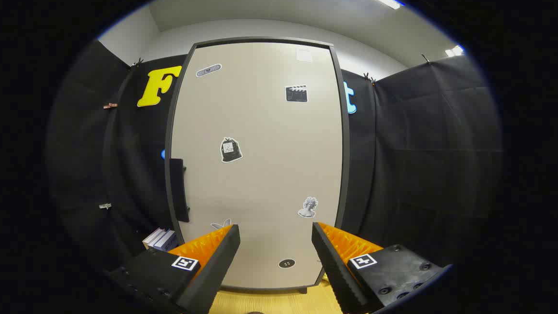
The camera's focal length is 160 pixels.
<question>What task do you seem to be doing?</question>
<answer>Possibly approaching a tall panel to open it</answer>
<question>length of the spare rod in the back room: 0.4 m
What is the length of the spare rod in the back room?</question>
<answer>0.4 m</answer>
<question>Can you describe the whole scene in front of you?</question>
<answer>I'm facing a tall, pale panel with a dark frame and several stickers on it, and there is a dark upright piece along its left side. Black curtains hang around it, with a yellow letter F on the left and a light blue letter on the right. My two gripper fingers, with orange parts and square markers, reach in from the bottom.</answer>
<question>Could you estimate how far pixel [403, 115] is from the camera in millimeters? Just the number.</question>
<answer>729</answer>
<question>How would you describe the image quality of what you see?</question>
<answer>Fairly clear, with strong fisheye distortion and dark corners</answer>
